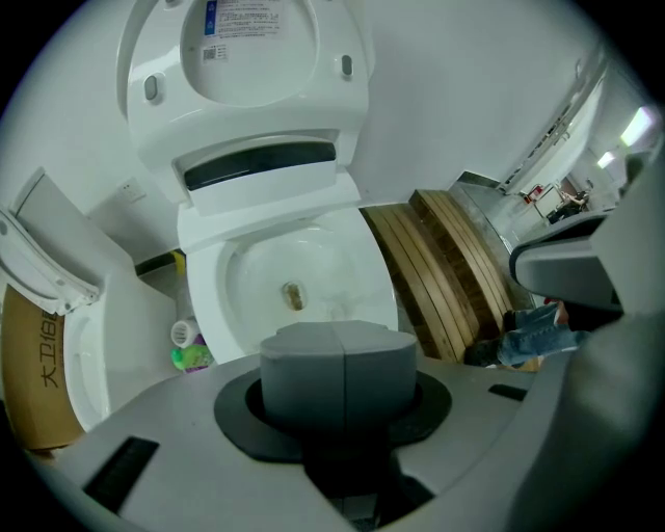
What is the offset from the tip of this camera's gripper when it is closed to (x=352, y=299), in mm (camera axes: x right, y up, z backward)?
(41, -23, -251)

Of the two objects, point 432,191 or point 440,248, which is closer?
point 440,248

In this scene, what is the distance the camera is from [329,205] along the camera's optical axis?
13.43 inches

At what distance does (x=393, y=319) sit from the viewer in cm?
27.7

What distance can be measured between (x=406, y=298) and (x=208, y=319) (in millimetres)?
737

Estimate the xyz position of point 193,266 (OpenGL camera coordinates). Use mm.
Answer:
(-272, 1, -252)

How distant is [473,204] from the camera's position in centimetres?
79.6

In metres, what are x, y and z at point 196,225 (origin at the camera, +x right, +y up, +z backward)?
(-0.265, 0.081, -0.249)

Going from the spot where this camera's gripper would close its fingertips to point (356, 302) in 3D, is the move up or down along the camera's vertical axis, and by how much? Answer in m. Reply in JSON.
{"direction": "down", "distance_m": 0.026}

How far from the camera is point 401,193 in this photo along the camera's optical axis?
0.817m

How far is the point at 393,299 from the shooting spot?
29.4 centimetres

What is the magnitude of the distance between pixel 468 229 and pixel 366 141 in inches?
31.77

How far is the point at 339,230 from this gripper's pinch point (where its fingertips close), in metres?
0.292

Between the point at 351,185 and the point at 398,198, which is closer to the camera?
the point at 351,185

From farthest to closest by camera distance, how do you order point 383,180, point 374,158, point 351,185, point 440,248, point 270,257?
1. point 440,248
2. point 383,180
3. point 374,158
4. point 270,257
5. point 351,185

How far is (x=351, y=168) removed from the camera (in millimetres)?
583

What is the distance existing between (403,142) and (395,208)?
1.277 feet

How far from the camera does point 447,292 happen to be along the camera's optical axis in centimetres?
68.0

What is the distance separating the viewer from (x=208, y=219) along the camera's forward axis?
0.838 feet

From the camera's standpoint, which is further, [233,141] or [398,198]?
[398,198]

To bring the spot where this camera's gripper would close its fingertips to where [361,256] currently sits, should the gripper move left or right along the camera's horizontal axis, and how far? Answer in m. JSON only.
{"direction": "right", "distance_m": 0.056}

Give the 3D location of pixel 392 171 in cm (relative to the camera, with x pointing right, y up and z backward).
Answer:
(28.7, 45.3, -65.3)

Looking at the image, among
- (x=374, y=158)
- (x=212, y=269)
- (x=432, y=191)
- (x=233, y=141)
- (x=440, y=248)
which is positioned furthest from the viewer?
(x=432, y=191)

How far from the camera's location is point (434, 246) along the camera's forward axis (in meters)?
0.789

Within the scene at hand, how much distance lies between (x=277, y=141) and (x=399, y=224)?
74.0cm

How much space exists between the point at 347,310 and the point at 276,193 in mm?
301

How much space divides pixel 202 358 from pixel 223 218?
1.656ft
